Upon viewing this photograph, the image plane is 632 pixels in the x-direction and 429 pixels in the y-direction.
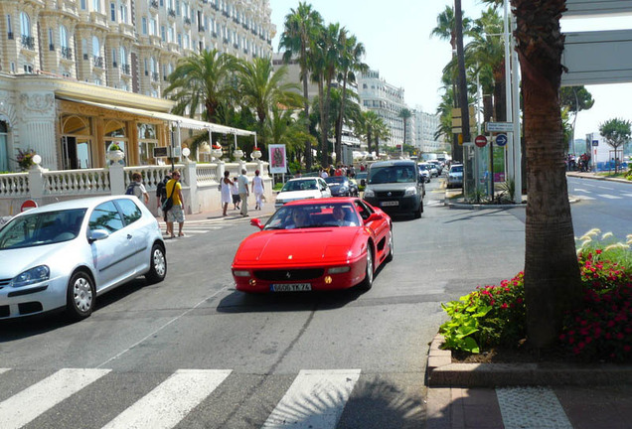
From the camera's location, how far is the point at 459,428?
4.35 metres

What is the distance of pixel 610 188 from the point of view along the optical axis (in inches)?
1364

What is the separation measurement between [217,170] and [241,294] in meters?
22.9

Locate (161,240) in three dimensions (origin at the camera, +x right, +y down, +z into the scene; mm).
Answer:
(-2701, 460, 11266)

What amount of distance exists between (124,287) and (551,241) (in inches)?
302

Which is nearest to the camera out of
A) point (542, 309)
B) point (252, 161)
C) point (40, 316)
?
point (542, 309)

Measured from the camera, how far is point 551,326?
5.36m

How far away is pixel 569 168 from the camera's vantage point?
231 feet

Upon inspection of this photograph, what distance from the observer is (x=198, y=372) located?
5.90m

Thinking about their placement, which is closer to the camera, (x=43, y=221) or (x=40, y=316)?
(x=40, y=316)

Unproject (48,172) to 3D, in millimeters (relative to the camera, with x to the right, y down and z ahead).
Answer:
(-10525, -1660, 25328)

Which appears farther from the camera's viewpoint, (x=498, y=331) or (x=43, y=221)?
(x=43, y=221)

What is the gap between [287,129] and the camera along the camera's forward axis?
50.1m

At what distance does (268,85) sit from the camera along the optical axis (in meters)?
47.4

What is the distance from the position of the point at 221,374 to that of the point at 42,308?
3.19 meters

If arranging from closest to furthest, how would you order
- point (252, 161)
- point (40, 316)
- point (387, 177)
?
point (40, 316) → point (387, 177) → point (252, 161)

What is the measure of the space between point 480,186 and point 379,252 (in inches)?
685

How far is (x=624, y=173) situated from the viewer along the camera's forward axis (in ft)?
154

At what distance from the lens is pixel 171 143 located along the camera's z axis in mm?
41125

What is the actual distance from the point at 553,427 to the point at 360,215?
19.8ft

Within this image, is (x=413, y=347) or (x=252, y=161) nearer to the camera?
(x=413, y=347)

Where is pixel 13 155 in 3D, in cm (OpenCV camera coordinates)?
(-1447, -283, 3081)

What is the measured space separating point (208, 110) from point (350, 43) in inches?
784
